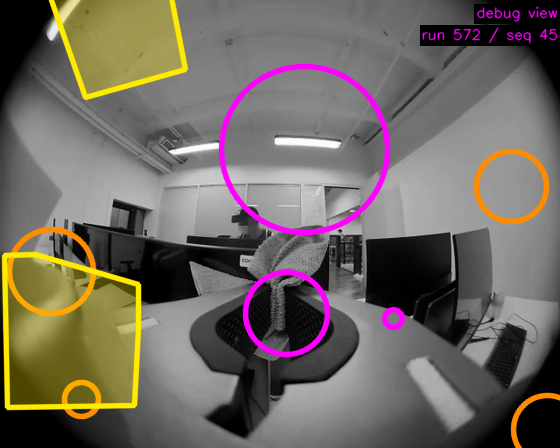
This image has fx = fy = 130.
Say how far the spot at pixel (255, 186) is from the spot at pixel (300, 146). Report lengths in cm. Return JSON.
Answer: {"result_cm": 145}
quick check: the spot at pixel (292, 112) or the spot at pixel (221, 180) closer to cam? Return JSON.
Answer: {"result": "spot at pixel (292, 112)"}
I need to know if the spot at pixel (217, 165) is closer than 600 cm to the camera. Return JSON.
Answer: {"result": true}
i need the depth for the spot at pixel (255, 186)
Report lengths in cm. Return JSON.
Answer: {"result_cm": 277}
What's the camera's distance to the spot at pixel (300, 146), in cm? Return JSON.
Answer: {"result_cm": 291}
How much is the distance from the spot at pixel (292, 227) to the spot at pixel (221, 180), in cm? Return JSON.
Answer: {"result_cm": 189}
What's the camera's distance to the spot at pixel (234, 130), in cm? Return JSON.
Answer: {"result_cm": 273}
